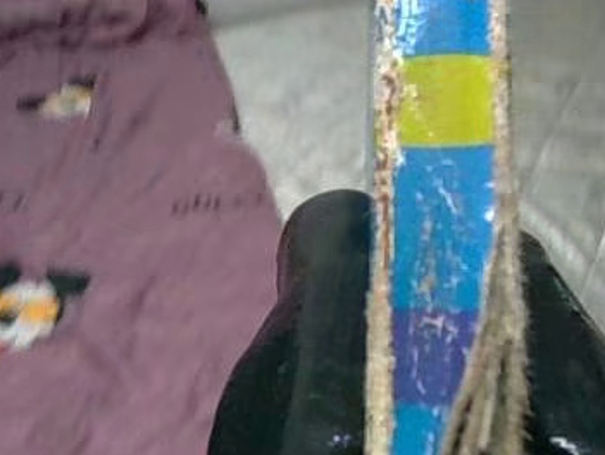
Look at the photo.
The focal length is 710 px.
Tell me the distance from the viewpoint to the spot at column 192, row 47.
Depth: 114.1 cm.

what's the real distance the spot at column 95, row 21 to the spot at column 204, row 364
I'd say 79.8 cm.

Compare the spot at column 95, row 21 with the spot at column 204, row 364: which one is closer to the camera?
The spot at column 204, row 364 is nearer.

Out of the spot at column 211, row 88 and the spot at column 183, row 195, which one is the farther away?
The spot at column 211, row 88 is the farther one.

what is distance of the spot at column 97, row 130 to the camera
Depth: 94.3 cm.

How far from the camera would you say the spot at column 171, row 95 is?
Depth: 99.0 cm.

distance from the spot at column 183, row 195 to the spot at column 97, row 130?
~23.4 cm

